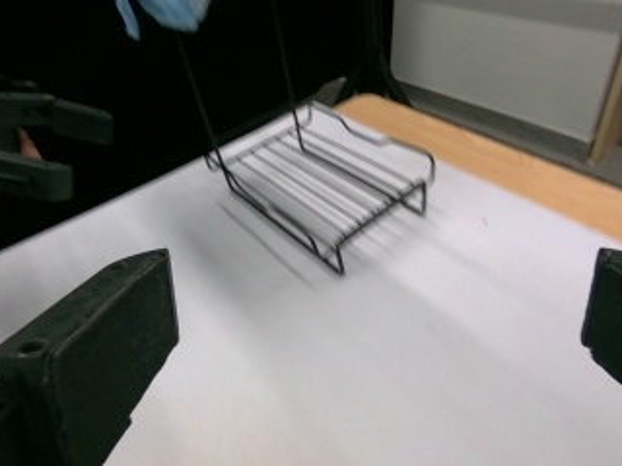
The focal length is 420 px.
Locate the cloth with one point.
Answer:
[170, 10]

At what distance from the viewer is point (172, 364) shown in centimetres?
32.7

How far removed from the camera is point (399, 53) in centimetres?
172.3

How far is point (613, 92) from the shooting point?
3.839ft

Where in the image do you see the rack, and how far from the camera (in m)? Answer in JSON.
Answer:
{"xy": [325, 185], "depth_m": 0.464}

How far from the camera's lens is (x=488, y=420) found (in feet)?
0.833

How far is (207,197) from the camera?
1.592ft

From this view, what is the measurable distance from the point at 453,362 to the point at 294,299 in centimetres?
13.5

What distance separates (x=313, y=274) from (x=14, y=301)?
0.282 m

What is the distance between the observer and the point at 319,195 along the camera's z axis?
45.4 cm

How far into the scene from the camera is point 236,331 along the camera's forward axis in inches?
13.39

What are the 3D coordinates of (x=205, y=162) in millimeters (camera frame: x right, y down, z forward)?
(-133, -90, 544)

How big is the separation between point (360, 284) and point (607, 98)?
126.7 cm

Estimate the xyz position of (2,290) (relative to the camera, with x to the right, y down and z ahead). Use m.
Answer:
(-0.296, 0.055, 0.424)

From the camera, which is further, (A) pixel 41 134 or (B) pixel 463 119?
(B) pixel 463 119

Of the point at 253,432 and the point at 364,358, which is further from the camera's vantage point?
the point at 364,358

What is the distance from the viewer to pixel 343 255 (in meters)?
0.382

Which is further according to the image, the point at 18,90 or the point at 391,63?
the point at 391,63

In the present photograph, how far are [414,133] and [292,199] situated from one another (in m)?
0.202
